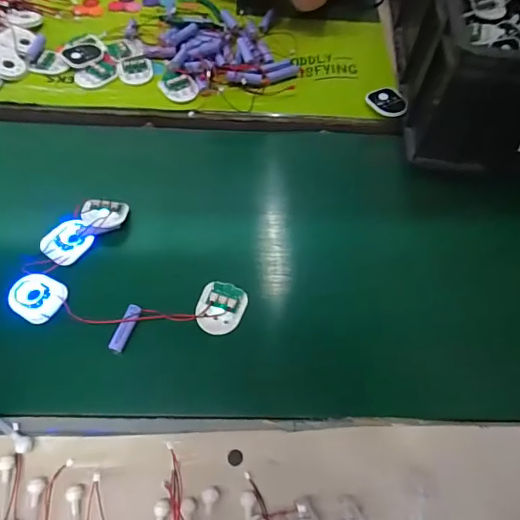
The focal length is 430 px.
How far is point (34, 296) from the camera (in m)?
0.45
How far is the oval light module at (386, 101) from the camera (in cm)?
61.3
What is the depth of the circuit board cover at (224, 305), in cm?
46.2
